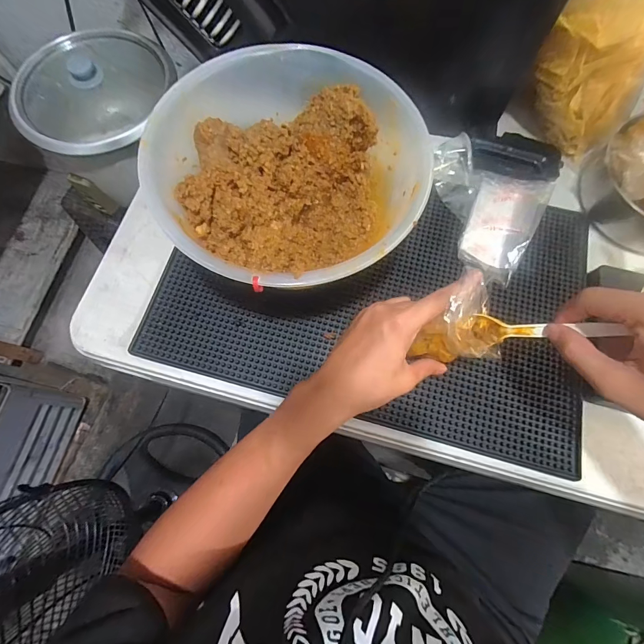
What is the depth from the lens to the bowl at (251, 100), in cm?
34.0
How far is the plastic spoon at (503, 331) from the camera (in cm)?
28.0
